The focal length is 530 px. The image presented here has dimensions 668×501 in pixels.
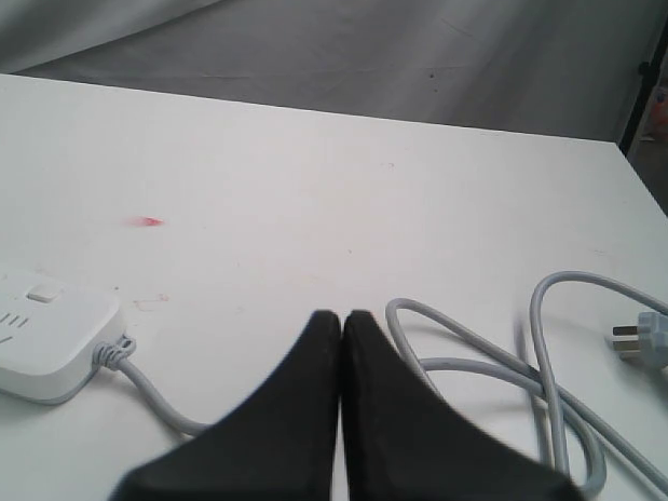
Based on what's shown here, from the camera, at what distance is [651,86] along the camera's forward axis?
113.3cm

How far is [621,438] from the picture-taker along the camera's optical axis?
30.9cm

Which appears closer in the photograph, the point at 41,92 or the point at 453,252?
the point at 453,252

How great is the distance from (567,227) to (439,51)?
78.1 centimetres

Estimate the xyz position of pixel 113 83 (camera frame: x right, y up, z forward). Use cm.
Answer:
(-51.1, 38.7, 122.9)

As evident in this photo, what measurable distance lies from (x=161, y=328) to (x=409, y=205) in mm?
255

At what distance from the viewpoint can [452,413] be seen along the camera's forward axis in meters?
0.077

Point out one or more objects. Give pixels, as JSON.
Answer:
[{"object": "looped cable", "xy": [464, 368]}]

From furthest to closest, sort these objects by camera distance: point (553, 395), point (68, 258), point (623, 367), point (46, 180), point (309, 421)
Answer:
point (46, 180) > point (68, 258) > point (623, 367) > point (553, 395) > point (309, 421)

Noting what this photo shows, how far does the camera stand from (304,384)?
8.4 cm

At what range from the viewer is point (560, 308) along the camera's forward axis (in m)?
0.406

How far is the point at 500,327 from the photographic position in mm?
383

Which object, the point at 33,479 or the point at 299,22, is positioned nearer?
the point at 33,479

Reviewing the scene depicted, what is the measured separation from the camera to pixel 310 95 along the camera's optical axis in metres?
1.225

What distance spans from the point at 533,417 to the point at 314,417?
29.1 cm

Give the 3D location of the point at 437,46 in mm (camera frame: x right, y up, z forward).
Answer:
(227, 446, 1151)

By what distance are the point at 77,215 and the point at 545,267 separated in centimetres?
39.5

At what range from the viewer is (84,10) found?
113.6cm
